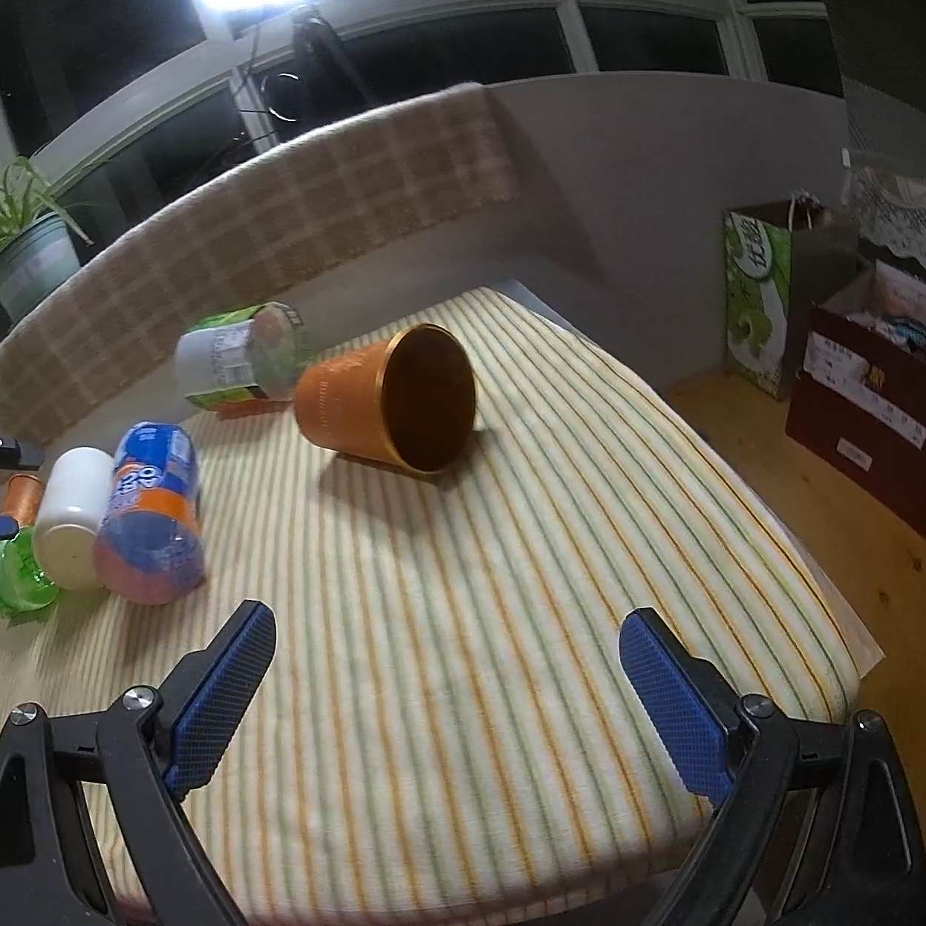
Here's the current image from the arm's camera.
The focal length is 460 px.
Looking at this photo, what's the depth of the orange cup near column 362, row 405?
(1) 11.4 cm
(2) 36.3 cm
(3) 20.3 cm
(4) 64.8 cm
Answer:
3
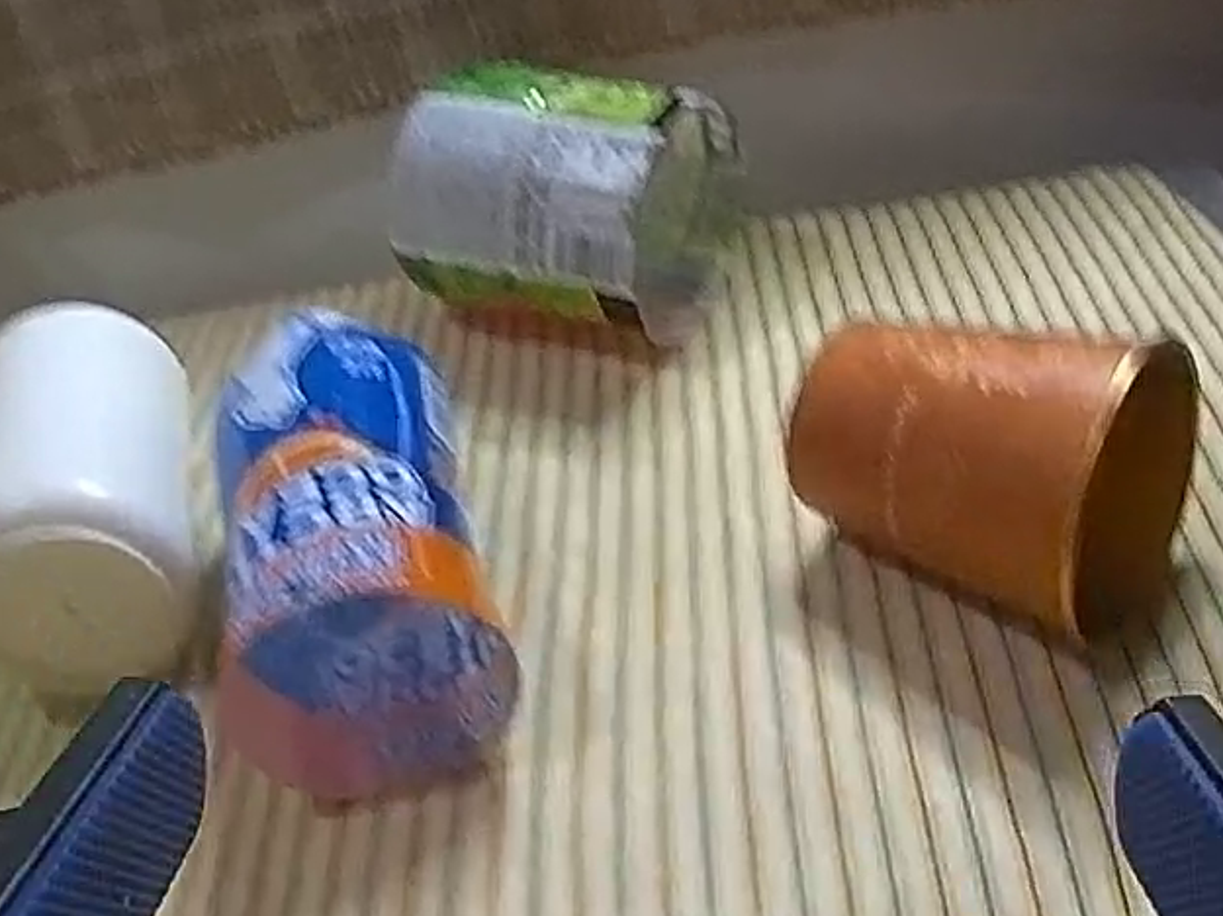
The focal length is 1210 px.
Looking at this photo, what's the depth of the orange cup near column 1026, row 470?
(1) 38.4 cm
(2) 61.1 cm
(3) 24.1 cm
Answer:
3
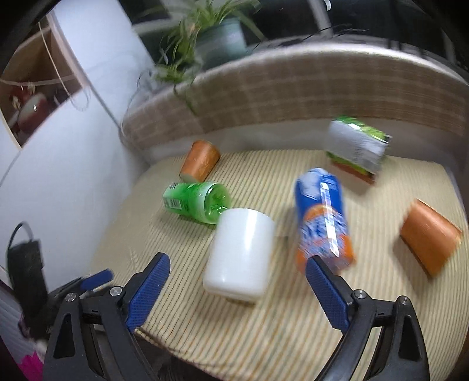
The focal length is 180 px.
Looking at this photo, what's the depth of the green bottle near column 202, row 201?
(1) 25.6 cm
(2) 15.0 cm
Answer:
1
